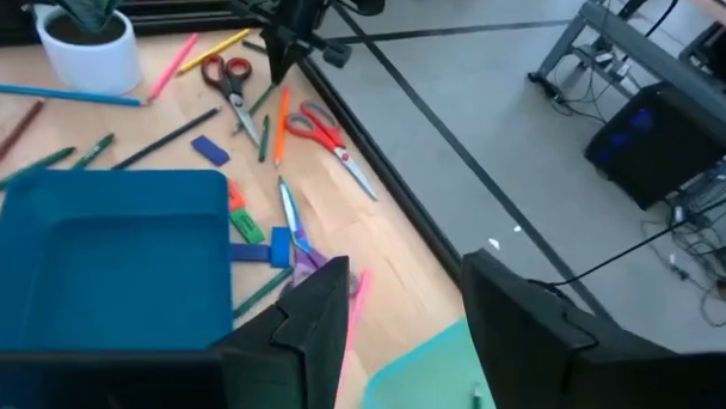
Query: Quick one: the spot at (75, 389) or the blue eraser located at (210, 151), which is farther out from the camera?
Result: blue eraser located at (210, 151)
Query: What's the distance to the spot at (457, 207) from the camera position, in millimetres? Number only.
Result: 1734
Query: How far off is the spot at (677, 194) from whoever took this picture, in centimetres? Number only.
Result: 213.3
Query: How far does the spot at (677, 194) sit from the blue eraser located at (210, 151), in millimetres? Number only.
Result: 2557
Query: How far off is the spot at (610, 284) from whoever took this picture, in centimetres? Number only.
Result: 171.6
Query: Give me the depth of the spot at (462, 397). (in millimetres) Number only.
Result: 401
